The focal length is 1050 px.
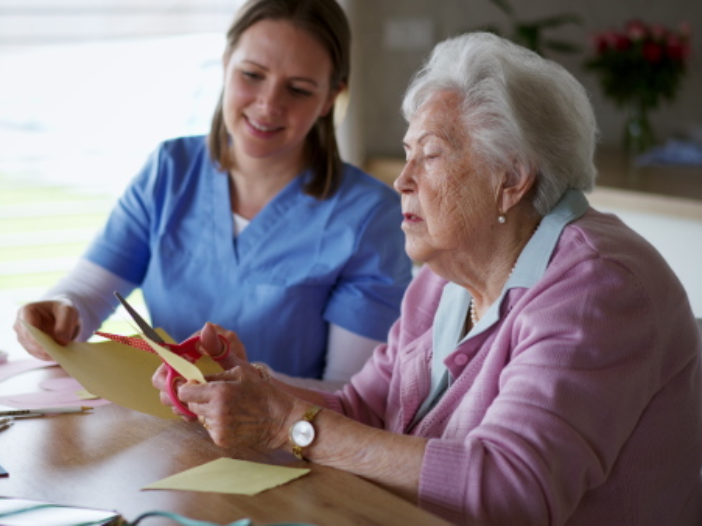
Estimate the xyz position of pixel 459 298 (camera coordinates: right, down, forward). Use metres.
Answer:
(0.17, 0.05, 1.61)

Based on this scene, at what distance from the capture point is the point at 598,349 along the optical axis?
1.27 metres

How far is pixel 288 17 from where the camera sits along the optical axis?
2.05 meters

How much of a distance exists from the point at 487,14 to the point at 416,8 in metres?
0.30

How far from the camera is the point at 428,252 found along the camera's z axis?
1.50 m

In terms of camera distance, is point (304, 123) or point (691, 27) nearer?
point (304, 123)

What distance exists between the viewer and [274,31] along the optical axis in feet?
6.71

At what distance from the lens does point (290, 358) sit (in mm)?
2075

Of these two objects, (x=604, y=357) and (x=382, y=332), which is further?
(x=382, y=332)

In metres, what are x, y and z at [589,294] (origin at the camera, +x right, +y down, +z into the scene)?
(0.29, 0.04, 1.30)

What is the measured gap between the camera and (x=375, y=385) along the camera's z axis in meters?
1.73

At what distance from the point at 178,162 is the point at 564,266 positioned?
3.61 feet

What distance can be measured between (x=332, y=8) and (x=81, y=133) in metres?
1.98

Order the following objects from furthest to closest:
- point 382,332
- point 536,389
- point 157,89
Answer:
point 157,89 > point 382,332 > point 536,389

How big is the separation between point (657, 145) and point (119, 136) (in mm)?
2141

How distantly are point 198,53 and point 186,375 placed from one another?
8.66 feet

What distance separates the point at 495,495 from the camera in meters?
1.20

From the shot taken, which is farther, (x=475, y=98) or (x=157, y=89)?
(x=157, y=89)

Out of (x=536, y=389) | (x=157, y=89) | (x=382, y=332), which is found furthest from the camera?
(x=157, y=89)

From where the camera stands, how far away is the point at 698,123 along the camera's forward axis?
448 centimetres

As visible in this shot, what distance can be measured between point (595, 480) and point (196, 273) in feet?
3.58

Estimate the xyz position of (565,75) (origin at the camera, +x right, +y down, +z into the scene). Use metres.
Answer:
(0.30, -0.26, 1.46)

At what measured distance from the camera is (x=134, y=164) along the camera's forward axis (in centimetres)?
389
